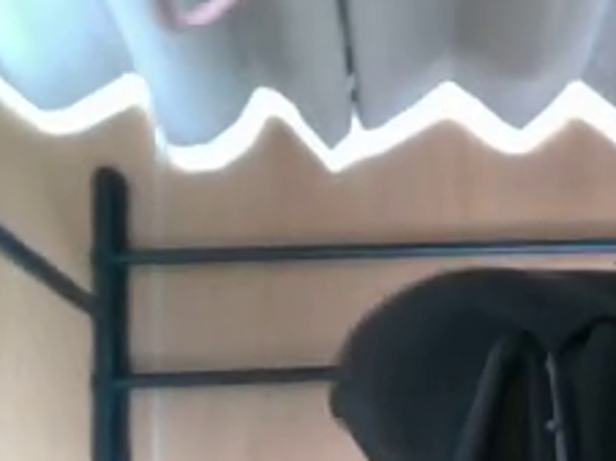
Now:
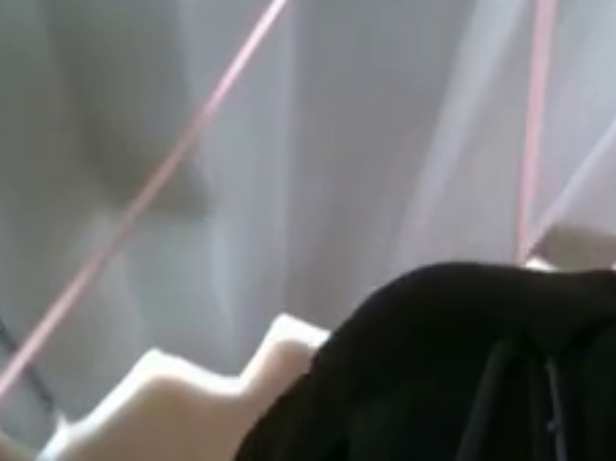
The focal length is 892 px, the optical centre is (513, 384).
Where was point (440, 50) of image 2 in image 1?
out of view
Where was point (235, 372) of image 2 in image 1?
[520, 127]
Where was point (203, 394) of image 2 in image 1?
[485, 144]
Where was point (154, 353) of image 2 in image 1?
[450, 86]
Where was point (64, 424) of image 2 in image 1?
[357, 128]
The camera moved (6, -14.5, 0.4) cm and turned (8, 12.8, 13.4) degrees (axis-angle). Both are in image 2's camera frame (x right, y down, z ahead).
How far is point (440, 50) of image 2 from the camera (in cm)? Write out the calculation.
In image 1: out of view, so can't triangulate
Depth ≈ 72.4 cm
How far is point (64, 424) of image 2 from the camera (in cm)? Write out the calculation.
In image 1: (357, 128)
Lens distortion: small
With the camera's turn undone = (357, 128) rotated by (-8, -12.8, -13.4) degrees = (104, 313)
Disparity in y = 313 - 424 = -111 px
Pixels from centre = 313 - 384 = -71 px
Depth = (focal length · move down - pixels from centre · move ahead) / disparity = (892 · (-14.5) - (-71) · 0.4) / (-111) = (-12934 - (-28.4)) / (-111) = -12905.6 / (-111) = 116.3 cm
